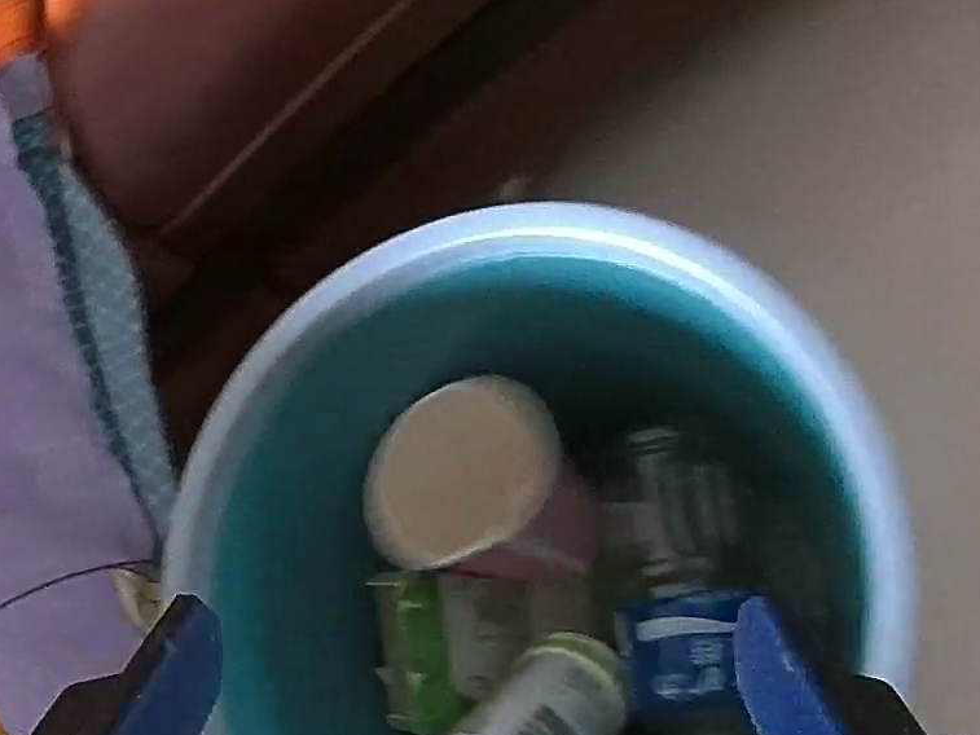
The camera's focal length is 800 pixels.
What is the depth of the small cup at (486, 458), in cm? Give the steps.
Real size ≈ 7.3 cm
Opposite edges: (476, 573), (494, 375)
Size in the image = √((494 - 476)² + (573 - 375)²) = 199 px
Distance = focal length · real size / size in the image = 800 · 7.3 / 199 = 29.3 cm
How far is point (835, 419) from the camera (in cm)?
17.9
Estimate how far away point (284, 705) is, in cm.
27.2
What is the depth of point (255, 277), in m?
0.571
